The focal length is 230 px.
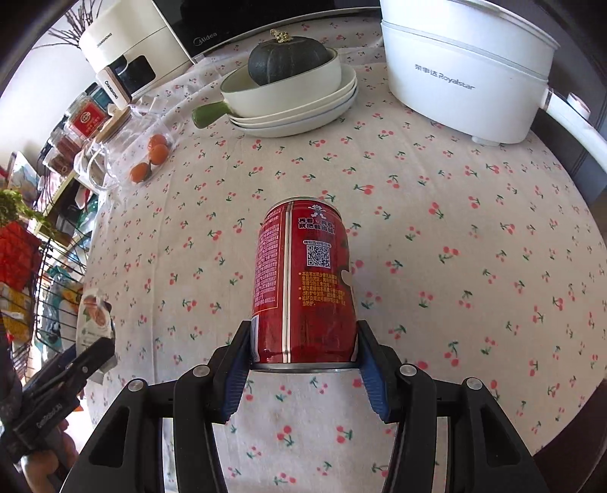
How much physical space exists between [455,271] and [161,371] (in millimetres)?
276

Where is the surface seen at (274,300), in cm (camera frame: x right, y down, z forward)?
(-1.2, 1.4, 9.4)

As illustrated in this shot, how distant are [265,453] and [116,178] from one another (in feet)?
1.869

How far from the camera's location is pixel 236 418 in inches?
5.99

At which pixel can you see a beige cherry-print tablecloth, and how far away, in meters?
[455,235], 0.158 meters

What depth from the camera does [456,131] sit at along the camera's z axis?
200mm

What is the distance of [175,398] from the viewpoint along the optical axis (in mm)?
56

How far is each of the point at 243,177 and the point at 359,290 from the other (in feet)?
0.582

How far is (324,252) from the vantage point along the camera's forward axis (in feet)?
0.332

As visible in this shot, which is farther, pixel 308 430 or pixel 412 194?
pixel 412 194

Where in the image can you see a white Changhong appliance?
(132,49)

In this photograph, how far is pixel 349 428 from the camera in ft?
0.413

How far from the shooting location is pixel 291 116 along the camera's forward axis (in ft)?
0.663

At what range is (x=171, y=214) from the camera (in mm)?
254

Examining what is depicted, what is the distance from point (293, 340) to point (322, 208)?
0.213 ft

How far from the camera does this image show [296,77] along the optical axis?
0.173 m

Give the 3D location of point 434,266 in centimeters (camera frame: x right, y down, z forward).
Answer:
(9.6, 0.0, 15.4)

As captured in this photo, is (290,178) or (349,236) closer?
(349,236)

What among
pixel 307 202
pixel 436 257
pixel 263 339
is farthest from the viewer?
pixel 436 257
